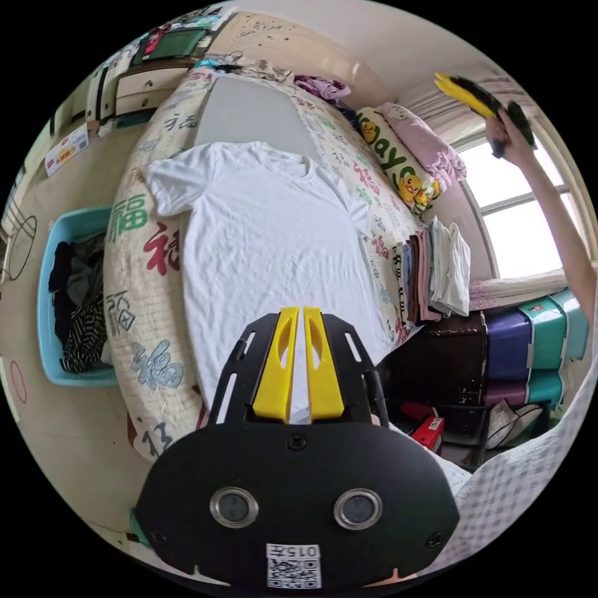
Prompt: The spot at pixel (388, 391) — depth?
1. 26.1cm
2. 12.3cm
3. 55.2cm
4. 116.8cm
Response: 4

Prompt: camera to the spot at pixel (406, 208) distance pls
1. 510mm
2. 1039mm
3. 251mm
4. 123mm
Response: 2

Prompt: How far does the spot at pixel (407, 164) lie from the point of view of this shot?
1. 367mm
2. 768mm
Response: 2

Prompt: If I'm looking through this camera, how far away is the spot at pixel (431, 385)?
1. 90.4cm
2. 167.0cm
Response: 1

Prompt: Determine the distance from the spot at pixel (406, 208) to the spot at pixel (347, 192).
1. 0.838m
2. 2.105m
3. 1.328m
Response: 1

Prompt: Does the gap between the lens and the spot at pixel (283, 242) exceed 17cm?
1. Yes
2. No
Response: 1

